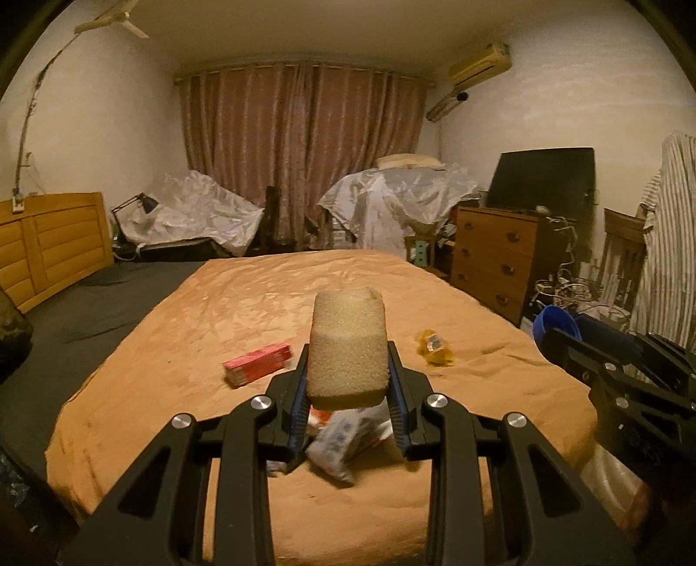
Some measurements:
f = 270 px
How much distance separates the camera from the pink box at [258, 364]?
1. 77.1 cm
2. 44.6 cm
3. 25.8 cm
Answer:
2. 44.6 cm
the depth at the sponge at [347, 344]?
1. 10.9 cm
2. 6.8 cm
Answer:
1. 10.9 cm
How far from the sponge at [347, 344] is the bed at [218, 296]?
1. 87.0 cm
2. 182.3 cm
Answer:
1. 87.0 cm
From where this photo was taken, how far away is the bed at [218, 296]?
1. 32.7 cm
2. 52.7 cm
3. 136.4 cm
4. 84.8 cm
Answer:
4. 84.8 cm
What's the distance from my viewpoint to the spot at [269, 340]?
1. 127.4 cm
2. 59.3 cm
3. 273.4 cm
Answer:
2. 59.3 cm
Judging by depth only, is the spot at [545, 230] nearer to the viewer than the spot at [350, 196]?
1. Yes
2. No
Answer:
1. Yes
how far is the spot at [175, 256] from the pink box at [258, 364] in real life
1. 143.6 cm
2. 295.7 cm
Answer:
1. 143.6 cm
I want the one farther from the camera, the spot at [434, 120] or the spot at [471, 346].
1. the spot at [434, 120]
2. the spot at [471, 346]
Answer:
1. the spot at [434, 120]
